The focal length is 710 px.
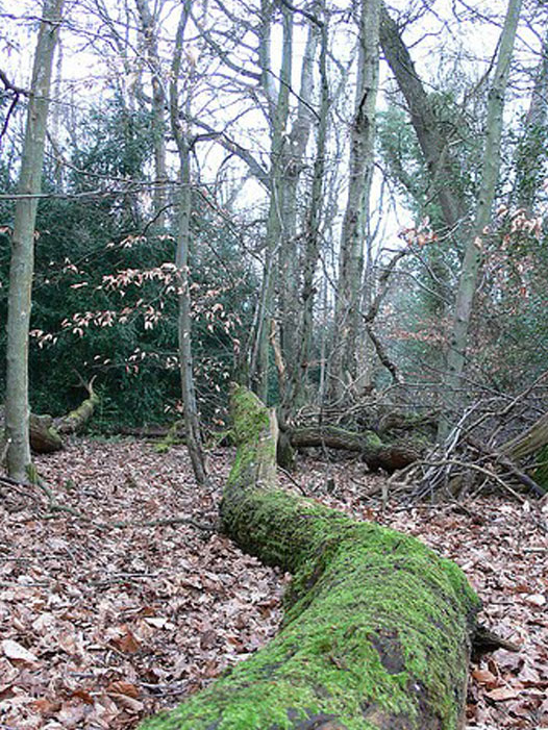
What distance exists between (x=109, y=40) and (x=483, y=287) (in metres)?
8.20

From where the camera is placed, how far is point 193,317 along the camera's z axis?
15121mm

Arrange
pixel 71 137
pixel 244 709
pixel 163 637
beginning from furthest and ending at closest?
pixel 71 137 > pixel 163 637 > pixel 244 709

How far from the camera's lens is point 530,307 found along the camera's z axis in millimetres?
13587

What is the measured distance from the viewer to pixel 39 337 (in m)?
15.0

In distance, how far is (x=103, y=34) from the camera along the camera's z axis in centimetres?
775

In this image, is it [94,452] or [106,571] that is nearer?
[106,571]

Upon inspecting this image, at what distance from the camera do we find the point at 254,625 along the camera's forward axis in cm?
463

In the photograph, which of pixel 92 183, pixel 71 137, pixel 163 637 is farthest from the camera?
pixel 71 137

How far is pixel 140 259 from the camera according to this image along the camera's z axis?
16692mm

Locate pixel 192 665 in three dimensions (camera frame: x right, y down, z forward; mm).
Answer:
(-474, 1747, 3975)

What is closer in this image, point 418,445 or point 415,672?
point 415,672

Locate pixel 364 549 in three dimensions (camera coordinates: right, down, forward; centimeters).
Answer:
(49, 101, 384)

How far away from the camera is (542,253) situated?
12530mm

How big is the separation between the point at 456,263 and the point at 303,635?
1682 centimetres

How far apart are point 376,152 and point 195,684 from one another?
65.3 ft

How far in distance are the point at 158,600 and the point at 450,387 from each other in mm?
6707

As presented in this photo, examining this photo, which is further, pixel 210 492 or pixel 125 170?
pixel 125 170

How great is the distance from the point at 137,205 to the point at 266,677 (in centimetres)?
1555

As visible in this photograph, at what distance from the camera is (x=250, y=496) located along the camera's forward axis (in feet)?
20.9

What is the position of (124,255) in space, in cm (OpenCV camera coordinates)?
(-349, -253, 1661)

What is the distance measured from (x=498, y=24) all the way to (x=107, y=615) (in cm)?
1124

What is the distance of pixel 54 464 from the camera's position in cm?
1161
